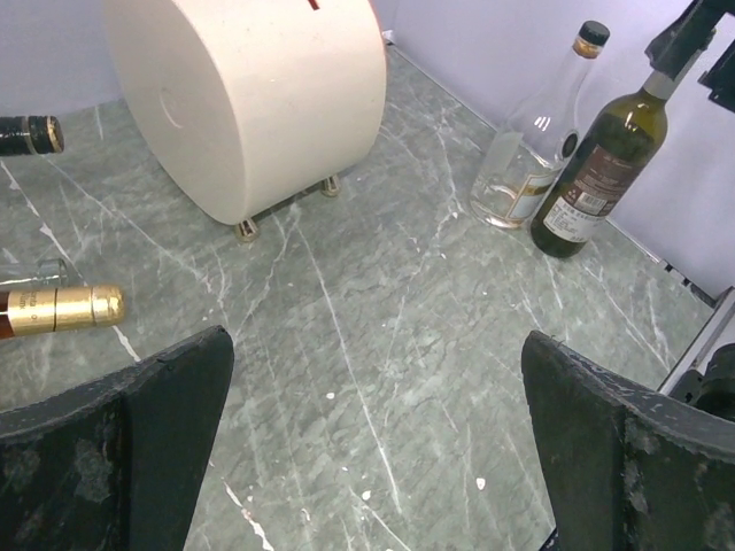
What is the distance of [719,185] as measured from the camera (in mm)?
617

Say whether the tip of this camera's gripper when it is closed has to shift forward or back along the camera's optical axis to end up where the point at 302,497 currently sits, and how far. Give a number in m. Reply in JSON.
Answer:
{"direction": "forward", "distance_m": 0.265}

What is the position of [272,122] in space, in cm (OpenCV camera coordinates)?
(-7.7, -12.6, 41.3)

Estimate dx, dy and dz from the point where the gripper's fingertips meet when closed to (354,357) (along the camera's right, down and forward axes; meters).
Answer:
(-0.015, 0.064, 0.349)

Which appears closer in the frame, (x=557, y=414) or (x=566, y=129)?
(x=557, y=414)

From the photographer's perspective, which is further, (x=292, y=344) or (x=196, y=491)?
(x=292, y=344)

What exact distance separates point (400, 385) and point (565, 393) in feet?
1.27

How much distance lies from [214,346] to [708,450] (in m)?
0.11

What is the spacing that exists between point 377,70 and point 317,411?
32.3cm

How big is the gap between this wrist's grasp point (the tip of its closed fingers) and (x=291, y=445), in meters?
0.32

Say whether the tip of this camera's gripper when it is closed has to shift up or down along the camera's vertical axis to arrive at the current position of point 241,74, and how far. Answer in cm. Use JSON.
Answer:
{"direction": "up", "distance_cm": 17.2}

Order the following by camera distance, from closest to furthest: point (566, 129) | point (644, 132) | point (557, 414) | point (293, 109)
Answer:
point (557, 414) → point (293, 109) → point (644, 132) → point (566, 129)

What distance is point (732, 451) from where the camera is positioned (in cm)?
6.0

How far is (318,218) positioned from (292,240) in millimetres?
48

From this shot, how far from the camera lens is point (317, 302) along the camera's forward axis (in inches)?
20.81

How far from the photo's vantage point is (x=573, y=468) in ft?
0.34

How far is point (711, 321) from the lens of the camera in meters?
0.62

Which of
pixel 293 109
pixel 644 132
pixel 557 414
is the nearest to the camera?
pixel 557 414

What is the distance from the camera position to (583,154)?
1.737 ft

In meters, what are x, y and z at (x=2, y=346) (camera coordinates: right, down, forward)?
(-0.317, 0.062, 0.446)

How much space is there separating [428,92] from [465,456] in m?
0.58

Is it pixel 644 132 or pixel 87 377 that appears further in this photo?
pixel 644 132

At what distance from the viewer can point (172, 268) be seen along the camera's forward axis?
0.52m

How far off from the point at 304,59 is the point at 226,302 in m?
0.24

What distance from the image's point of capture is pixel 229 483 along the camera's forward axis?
411 millimetres

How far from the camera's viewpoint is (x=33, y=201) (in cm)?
54.0

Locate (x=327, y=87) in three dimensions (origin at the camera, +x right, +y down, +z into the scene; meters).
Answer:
(-0.034, -0.164, 0.437)
